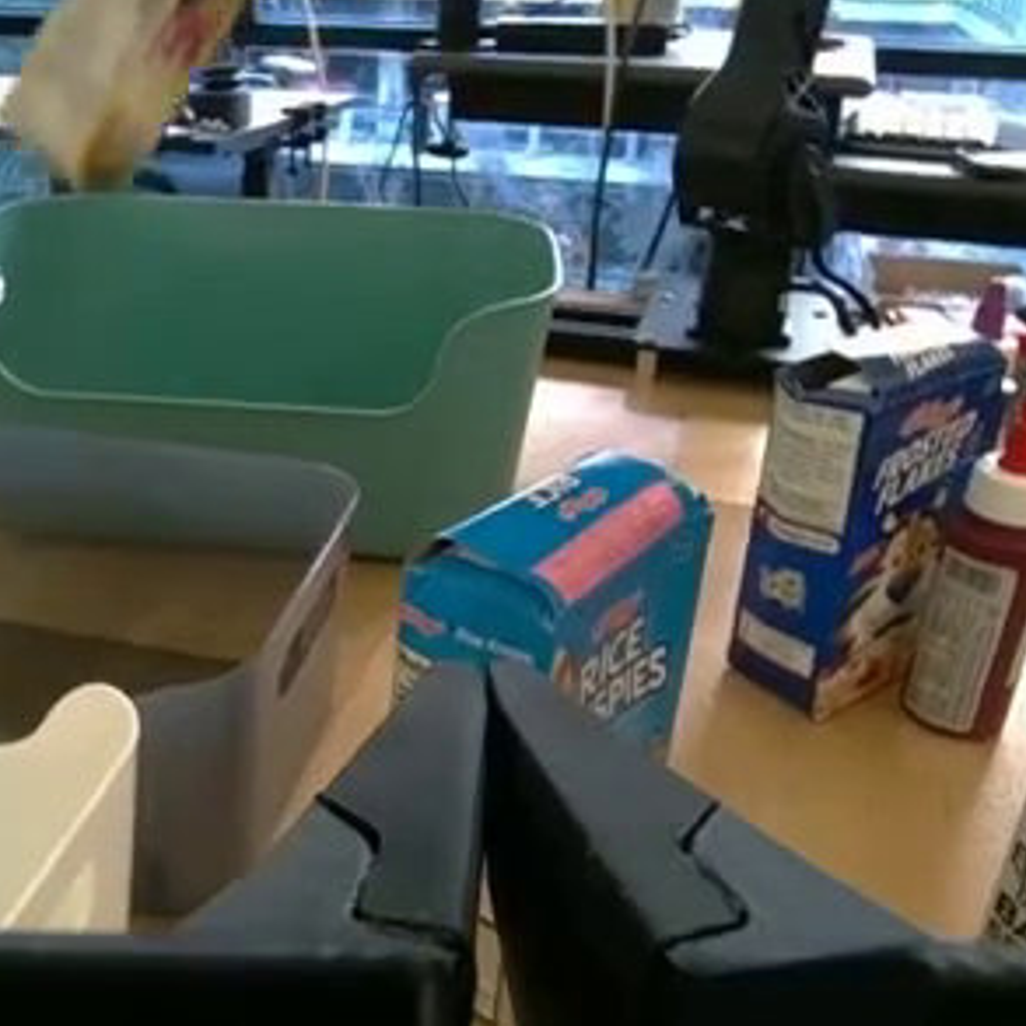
[request] real length of the blue cereal box at [891, 407]?
[reply] roughly 5.3 inches
[request] I want to know how far the teal bin is from the camera.
[reply] roughly 23.9 inches
[request] Report the point-to-point distance between the blue cereal box at [891, 407] and the teal bin at [313, 330].
[reply] roughly 12.8 inches
